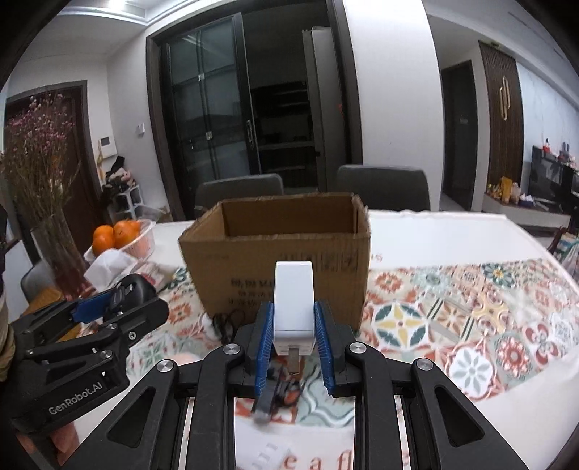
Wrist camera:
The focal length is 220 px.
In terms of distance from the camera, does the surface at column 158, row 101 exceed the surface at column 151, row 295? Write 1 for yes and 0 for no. 1
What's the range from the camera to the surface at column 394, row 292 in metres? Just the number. 0.346
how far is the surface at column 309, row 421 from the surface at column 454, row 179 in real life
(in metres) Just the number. 3.655
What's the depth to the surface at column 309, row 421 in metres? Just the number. 0.187
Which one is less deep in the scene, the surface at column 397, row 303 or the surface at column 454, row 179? surface at column 397, row 303
